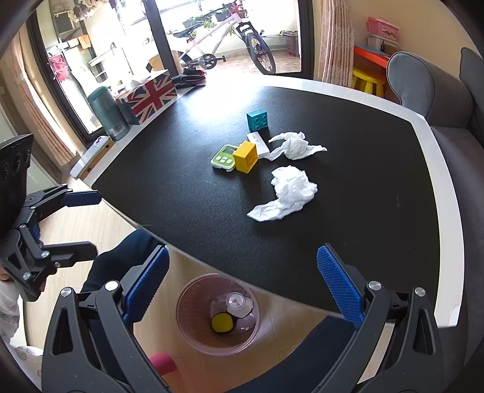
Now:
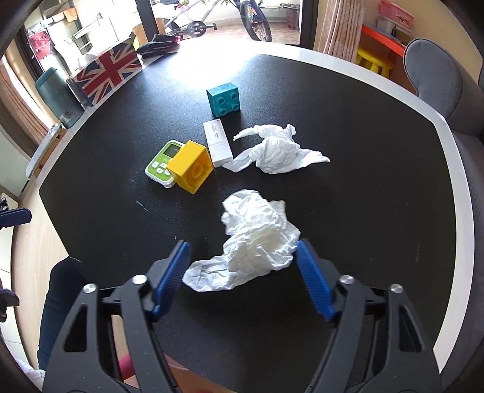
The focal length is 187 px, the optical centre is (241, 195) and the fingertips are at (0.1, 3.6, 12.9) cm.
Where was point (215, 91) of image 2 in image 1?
[253, 114]
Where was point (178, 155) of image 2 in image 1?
[239, 148]
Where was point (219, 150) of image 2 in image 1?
[260, 148]
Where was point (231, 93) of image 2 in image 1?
[263, 115]
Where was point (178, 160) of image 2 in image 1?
[240, 151]
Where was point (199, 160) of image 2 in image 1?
[251, 152]
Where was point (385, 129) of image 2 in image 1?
[368, 131]
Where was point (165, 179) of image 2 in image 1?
[228, 165]
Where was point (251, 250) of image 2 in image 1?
[290, 189]
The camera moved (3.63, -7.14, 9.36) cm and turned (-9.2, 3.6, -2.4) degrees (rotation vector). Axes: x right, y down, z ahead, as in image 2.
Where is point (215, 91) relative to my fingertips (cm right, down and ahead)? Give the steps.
Match in image 1: (253, 114)
Lens distortion: too large to triangulate
Estimated depth ~ 17.7 cm
Right of the camera ~ -2.8 cm
Down from the camera ~ -11.3 cm
From the fingertips = (right, down, depth) - fingertips = (-2.8, -11.3, 17.7) - (0.1, 3.6, 12.9) = (-2.9, -14.9, 4.8) cm
Between the fingers? no
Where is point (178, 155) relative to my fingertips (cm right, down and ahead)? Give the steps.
Match in image 1: (239, 148)
Lens distortion: small
With the camera's turn undone = (239, 148) rotated by (9.2, -3.6, 2.4) degrees = (230, 114)
Parallax in x = 230 - 178 = 52 px
Pixels from centre = 230 - 241 = -11 px
Depth = (focal length * move right - pixels from centre * move ahead) / parallax = (187 * 3.63 - (-11) * 9.36) / 52 = (678.81 - (-102.96)) / 52 = 781.77 / 52 = 15.0 cm
Right of the camera ~ -5.3 cm
Down from the camera ~ -3.4 cm
From the fingertips = (right, down, depth) - fingertips = (-5.3, -3.4, 15.0) - (0.1, 3.6, 12.9) = (-5.4, -7.0, 2.1) cm
Between the fingers? no
